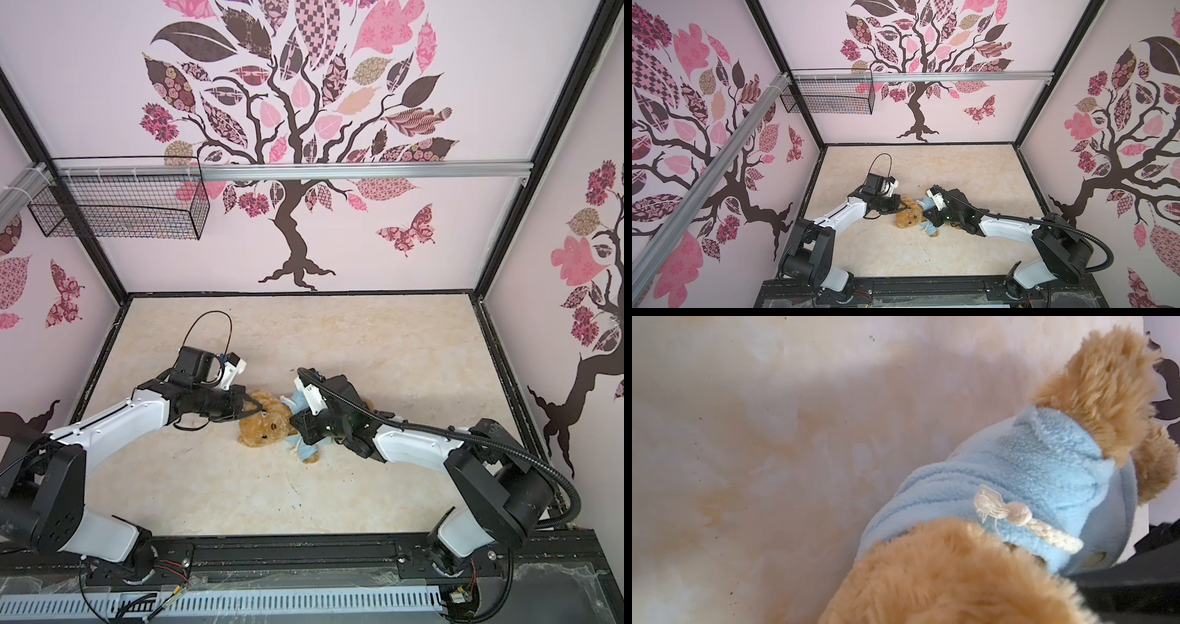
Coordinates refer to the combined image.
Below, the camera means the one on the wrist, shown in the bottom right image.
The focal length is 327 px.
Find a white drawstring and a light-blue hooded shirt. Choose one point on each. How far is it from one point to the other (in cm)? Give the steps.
White drawstring: at (1030, 522), depth ≈ 11.8 cm
Light-blue hooded shirt: at (1030, 477), depth ≈ 13.1 cm
Difference in the image plane ≈ 1.6 cm
Depth difference = 13.1 − 11.8 = 1.3 cm
Straight-line distance = √(difference in the image plane² + depth difference²) = √(1.6² + 1.3²) = 2.1 cm
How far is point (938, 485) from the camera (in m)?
0.133
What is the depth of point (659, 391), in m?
0.122
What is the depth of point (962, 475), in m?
0.139
